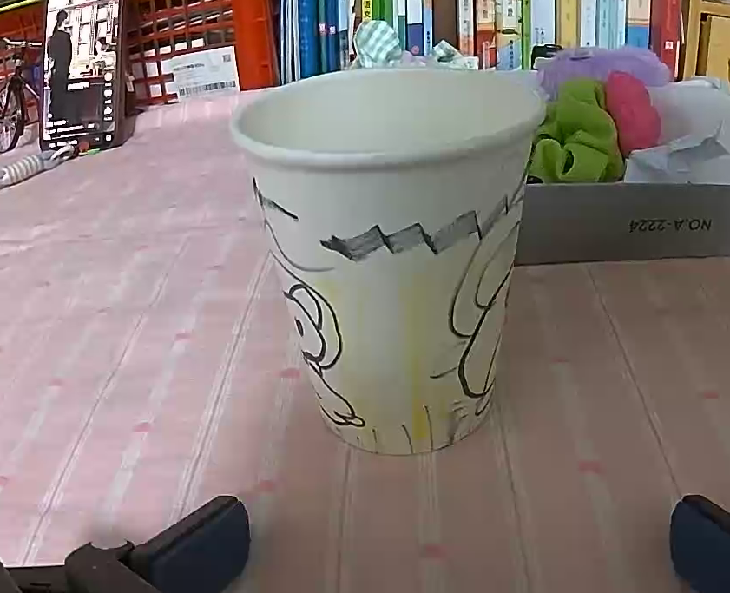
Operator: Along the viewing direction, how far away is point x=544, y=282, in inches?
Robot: Approx. 9.5 in
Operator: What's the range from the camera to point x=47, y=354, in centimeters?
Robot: Approx. 23.2 cm
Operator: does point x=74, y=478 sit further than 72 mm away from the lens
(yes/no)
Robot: Yes
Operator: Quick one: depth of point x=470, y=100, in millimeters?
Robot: Approx. 167 mm
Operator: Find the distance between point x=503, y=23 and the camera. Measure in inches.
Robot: Approx. 21.6 in
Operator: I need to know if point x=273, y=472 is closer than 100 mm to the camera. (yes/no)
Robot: No
